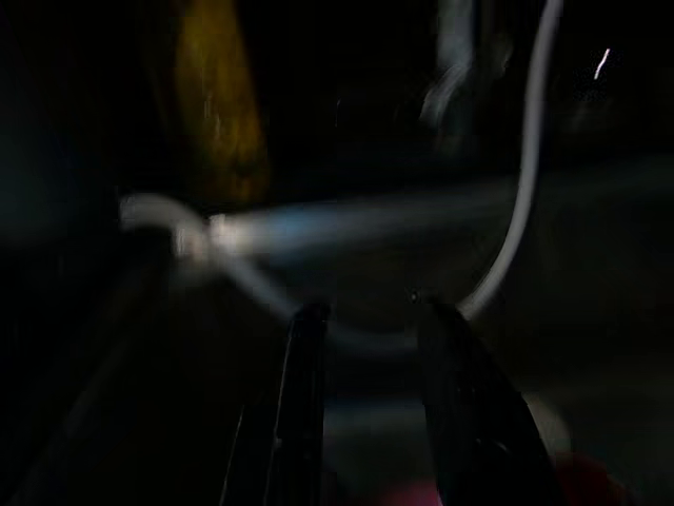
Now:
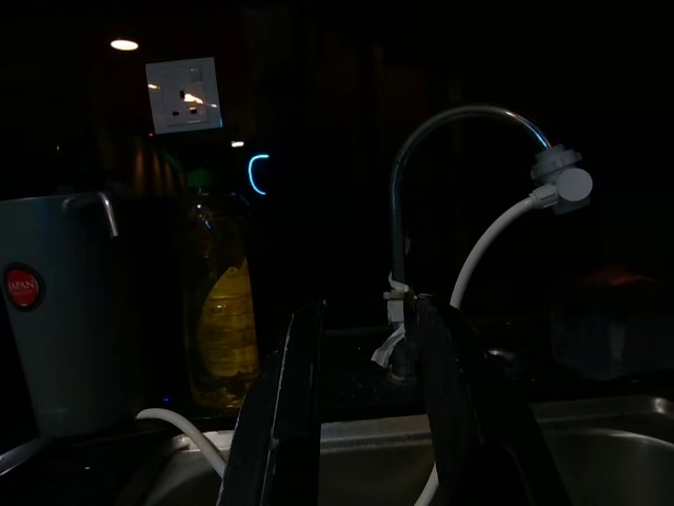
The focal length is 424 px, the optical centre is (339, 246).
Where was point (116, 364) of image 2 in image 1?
[68, 141]
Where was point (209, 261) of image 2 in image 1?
out of view
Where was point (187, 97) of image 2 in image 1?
out of view
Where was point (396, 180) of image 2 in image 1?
out of view
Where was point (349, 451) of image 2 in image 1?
[393, 232]
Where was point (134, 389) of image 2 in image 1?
[105, 177]
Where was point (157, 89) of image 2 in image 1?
out of view
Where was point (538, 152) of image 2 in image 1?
out of view
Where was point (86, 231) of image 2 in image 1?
out of view
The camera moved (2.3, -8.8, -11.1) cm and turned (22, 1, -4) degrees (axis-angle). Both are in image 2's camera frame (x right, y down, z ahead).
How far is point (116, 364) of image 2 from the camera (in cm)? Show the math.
Match in image 1: (68, 141)
Lens distortion: small
Corrected for the turn = (68, 141) rotated by (-22, -1, 4) degrees = (67, 287)
Disparity in y = 287 − 364 = -77 px
Pixels from centre = 287 − 246 = 41 px
Depth = (focal length × move down − pixels from centre × move ahead) ÷ disparity = (424 × (-8.8) − 41 × (-11.1)) ÷ (-77) = (-3731.2 − (-455.1)) ÷ (-77) = -3276.1 ÷ (-77) = 42.5 cm
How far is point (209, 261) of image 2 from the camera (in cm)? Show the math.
Match in image 1: out of view, so can't triangulate
Depth ≈ 44.6 cm
